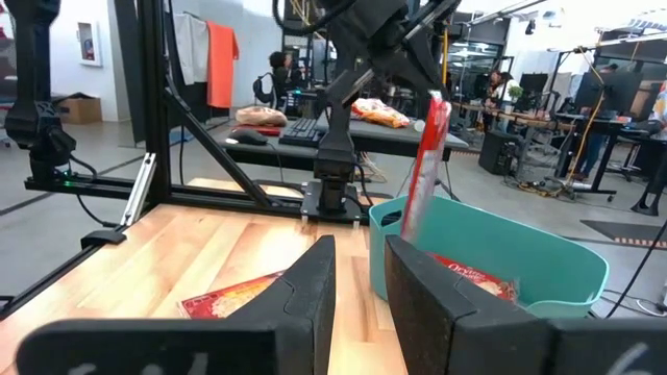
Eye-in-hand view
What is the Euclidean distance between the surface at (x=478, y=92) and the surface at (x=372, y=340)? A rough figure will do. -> approx. 5.4 m
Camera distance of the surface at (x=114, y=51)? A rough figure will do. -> approx. 4.3 m
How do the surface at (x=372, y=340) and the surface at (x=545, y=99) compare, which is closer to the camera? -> the surface at (x=372, y=340)
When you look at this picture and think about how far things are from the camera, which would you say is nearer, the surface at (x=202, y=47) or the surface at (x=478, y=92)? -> the surface at (x=202, y=47)
